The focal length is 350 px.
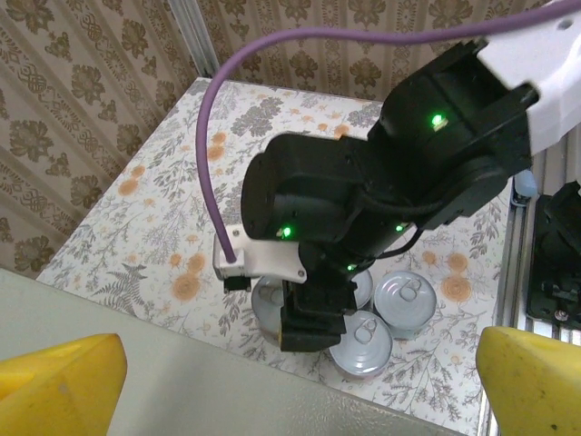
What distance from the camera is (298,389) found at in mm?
132

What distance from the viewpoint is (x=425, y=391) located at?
1.409 feet

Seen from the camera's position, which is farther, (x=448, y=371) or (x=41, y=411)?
(x=448, y=371)

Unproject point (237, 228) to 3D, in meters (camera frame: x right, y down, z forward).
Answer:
(-0.049, 0.009, 0.308)

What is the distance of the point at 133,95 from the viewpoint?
72.4 centimetres

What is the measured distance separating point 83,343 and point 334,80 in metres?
0.792

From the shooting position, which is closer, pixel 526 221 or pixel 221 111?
pixel 526 221

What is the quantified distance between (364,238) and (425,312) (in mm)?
223

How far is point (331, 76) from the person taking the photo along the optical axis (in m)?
0.779

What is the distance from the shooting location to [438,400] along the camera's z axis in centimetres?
42.2

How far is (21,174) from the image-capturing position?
0.561m

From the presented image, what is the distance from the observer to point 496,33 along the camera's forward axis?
19.8cm

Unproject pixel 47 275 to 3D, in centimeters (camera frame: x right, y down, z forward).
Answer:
(-42.7, 9.9, 60.7)

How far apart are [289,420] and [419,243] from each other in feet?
1.490

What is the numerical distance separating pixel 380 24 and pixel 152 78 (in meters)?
0.480

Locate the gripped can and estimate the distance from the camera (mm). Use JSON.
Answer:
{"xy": [263, 304], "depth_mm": 363}

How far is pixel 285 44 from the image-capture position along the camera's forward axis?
0.757m

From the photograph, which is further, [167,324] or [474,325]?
[167,324]
